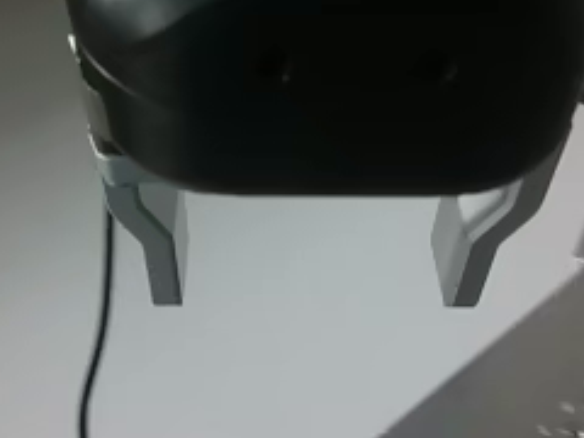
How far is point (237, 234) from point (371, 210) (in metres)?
0.087

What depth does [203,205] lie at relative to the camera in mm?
480

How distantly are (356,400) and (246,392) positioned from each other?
0.055 m

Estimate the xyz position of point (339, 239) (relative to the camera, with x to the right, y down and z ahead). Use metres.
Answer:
(0.029, 0.013, 0.454)

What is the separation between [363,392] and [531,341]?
96 mm

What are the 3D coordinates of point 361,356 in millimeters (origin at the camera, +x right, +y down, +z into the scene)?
(37, 73, 389)

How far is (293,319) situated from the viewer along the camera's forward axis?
0.407 meters

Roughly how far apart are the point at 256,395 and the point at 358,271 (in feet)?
0.340

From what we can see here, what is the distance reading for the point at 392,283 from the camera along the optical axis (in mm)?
427

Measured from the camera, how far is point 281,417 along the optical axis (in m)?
0.362

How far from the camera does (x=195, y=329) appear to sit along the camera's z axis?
404 mm

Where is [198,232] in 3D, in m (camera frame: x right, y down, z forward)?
(-0.059, 0.008, 0.462)

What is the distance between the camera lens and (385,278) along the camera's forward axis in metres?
0.430

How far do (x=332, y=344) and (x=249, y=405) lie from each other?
0.058 meters

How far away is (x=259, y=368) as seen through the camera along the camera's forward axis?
38.4 centimetres

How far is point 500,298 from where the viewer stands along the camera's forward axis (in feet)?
1.386

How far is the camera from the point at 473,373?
1.246ft
